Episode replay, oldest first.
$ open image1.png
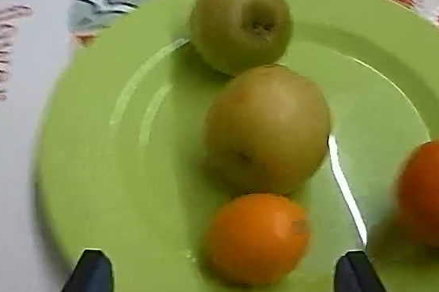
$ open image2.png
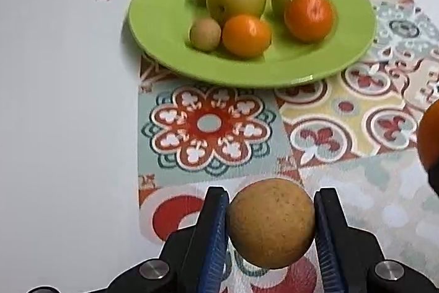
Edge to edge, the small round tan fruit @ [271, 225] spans 1.0 inches.
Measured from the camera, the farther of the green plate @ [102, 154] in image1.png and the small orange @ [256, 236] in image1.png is the green plate.
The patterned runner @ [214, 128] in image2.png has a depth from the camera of 10.0 inches.
